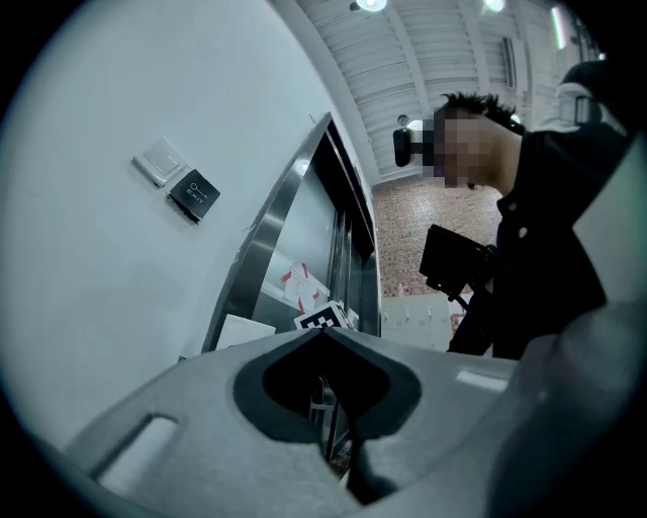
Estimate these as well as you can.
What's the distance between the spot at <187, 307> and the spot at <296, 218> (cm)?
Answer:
81.1 cm
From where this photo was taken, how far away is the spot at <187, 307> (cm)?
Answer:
22.7 cm
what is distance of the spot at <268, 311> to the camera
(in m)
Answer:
0.630 m
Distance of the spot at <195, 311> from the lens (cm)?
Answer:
23.9 cm
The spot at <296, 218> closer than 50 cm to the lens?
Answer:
no
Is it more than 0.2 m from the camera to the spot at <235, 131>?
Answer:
yes
